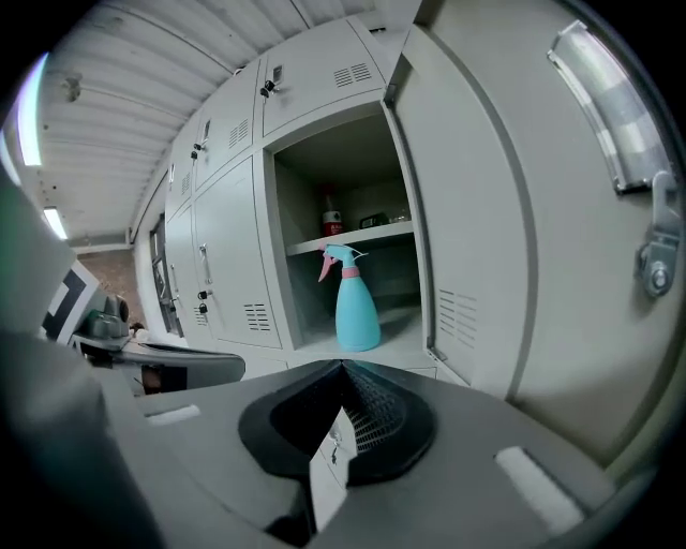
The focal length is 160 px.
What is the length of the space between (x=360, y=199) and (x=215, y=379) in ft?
2.117

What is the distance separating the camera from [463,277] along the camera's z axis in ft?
0.481

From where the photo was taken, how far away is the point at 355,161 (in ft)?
1.279

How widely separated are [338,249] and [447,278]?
0.182m

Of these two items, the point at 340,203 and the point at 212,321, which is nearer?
the point at 212,321

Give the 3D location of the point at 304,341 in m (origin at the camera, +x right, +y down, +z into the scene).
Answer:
(-0.085, 0.146, 0.334)

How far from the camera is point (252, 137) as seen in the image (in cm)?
26.4

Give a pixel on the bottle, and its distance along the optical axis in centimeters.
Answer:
(356,302), 27.4 centimeters

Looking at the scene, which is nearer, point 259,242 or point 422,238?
point 422,238

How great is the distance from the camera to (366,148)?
0.335 meters

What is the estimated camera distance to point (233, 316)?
0.345 metres

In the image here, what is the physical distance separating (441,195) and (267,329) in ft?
1.223

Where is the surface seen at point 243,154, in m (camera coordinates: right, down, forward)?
(-0.221, -0.265, 0.275)

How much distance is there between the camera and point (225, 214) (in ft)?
1.019

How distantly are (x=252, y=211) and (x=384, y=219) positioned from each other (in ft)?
1.236

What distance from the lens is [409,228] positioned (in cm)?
25.2

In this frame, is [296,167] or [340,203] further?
[340,203]

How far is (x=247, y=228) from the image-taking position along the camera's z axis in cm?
29.4
